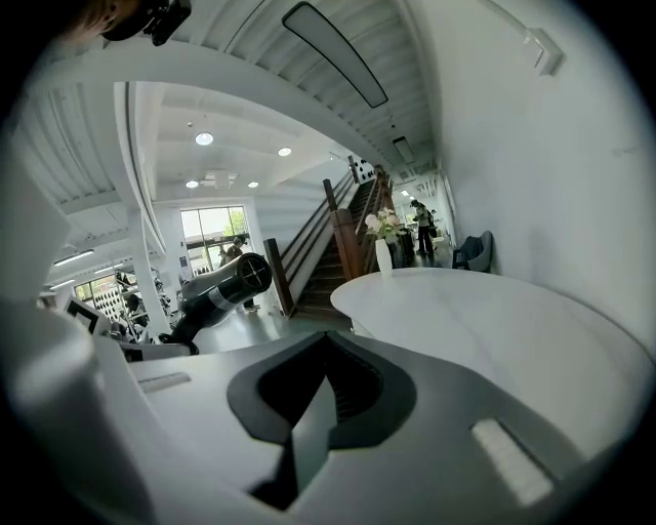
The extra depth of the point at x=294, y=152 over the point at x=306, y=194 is 2.44m.
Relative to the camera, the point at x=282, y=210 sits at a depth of 2.65m.
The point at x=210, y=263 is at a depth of 5.75m.
